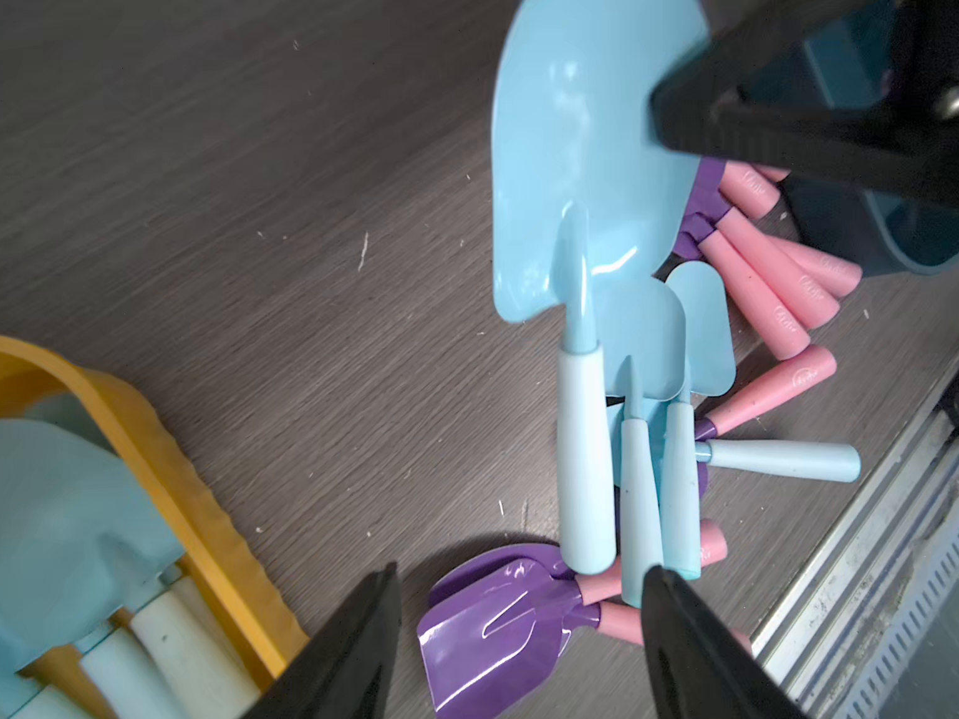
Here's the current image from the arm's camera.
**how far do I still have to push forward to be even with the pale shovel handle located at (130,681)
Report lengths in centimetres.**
About 4.6 centimetres along the axis.

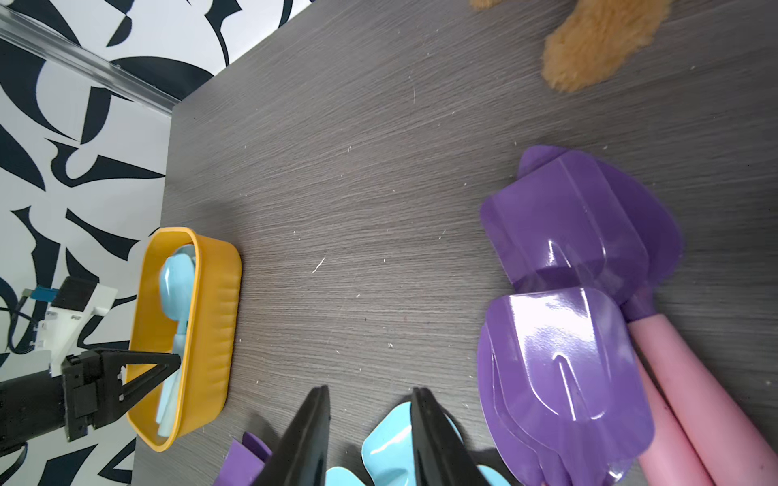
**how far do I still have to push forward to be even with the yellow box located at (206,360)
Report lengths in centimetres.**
About 16.7 centimetres along the axis.

